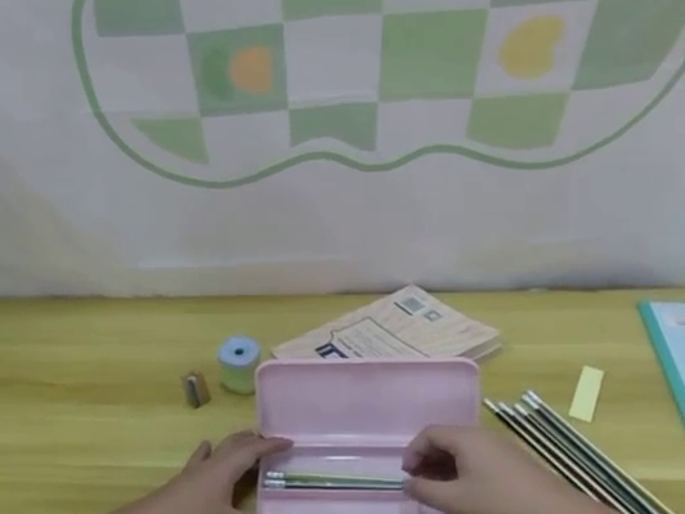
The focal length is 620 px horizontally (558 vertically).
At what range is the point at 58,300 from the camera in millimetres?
774

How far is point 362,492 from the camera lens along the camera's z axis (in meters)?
0.546

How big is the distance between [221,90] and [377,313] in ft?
1.108

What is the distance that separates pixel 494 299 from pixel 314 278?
0.721ft

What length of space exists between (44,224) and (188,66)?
0.265 meters

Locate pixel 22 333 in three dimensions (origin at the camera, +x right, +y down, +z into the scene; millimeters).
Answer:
(-398, 105, 716)

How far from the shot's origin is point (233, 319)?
0.769 meters

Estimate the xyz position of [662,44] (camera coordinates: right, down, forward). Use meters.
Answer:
(0.267, -0.199, 0.581)

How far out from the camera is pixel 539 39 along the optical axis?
55.7 centimetres

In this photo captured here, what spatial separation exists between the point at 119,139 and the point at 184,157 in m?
0.067

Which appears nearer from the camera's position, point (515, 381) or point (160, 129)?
point (160, 129)

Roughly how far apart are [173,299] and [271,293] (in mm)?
131

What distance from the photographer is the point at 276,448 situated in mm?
563

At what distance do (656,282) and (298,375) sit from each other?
457 millimetres

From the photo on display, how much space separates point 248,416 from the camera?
62.0 centimetres

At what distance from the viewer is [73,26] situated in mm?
522

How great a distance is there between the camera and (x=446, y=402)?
58.0 cm

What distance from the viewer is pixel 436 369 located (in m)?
0.589

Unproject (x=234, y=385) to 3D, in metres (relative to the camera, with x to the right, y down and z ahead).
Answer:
(-0.115, 0.153, 0.640)
